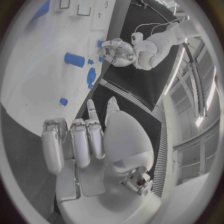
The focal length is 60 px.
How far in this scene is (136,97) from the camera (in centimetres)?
125.5

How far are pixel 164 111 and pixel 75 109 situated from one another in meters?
2.261

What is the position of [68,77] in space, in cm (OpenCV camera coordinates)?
(-9.8, -6.6, 12.1)

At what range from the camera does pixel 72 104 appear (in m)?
0.199

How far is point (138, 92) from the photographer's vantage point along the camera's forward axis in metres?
1.178

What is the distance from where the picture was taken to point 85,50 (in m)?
0.151

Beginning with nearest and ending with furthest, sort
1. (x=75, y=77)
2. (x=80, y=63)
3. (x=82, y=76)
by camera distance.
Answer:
(x=80, y=63) < (x=75, y=77) < (x=82, y=76)

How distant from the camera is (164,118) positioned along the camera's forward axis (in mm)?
1398

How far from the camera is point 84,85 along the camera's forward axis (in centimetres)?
24.6

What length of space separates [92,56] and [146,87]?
117.4 cm

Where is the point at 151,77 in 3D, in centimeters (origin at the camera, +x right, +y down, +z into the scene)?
(75.1, -49.8, 91.3)

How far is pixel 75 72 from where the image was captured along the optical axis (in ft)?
0.477

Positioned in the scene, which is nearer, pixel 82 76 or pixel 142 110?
pixel 82 76

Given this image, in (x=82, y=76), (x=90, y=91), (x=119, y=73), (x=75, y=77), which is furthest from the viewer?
(x=119, y=73)

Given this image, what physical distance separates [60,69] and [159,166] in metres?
1.693

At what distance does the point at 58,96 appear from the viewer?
106 millimetres

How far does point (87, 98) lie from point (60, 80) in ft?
0.771

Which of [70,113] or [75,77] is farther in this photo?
[70,113]

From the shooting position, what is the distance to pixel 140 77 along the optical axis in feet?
3.263

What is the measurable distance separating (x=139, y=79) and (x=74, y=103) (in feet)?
3.767

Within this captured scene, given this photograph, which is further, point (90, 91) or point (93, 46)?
point (90, 91)

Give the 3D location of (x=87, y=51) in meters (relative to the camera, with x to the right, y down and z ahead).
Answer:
(-0.073, -0.156, 0.160)

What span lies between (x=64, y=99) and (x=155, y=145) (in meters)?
1.482
